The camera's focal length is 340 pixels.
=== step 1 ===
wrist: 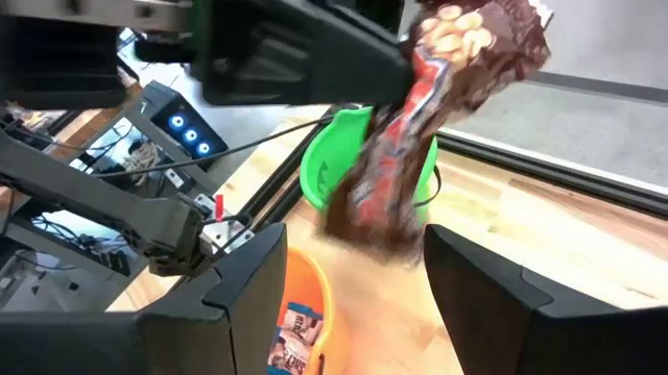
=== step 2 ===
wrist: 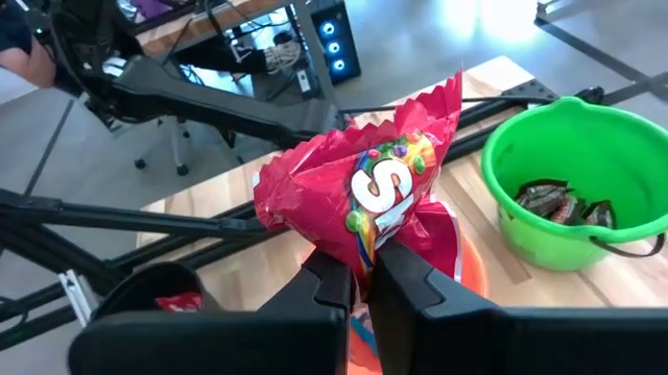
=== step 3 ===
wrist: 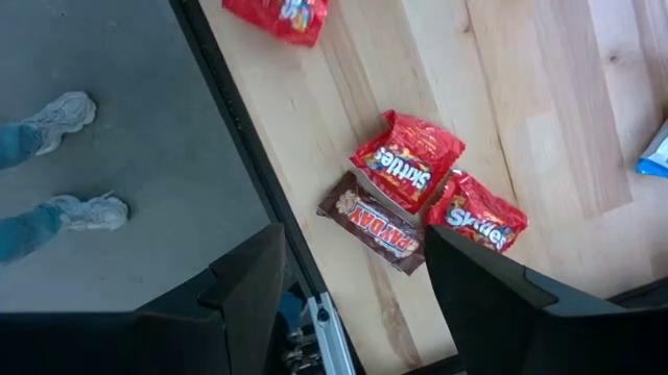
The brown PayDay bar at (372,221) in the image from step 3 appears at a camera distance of 10.3 inches.
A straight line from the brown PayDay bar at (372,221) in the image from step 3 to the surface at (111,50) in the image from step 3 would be 44.9 inches long.
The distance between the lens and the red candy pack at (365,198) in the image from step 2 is 3.2 inches.
